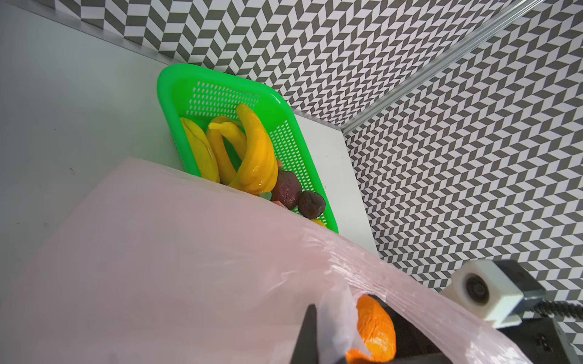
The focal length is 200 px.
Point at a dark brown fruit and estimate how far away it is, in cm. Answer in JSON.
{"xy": [310, 203], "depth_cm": 42.5}
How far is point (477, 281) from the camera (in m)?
0.15
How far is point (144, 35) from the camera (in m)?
0.37
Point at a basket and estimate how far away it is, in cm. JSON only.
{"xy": [199, 94], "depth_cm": 36.1}
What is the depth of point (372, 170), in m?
0.83
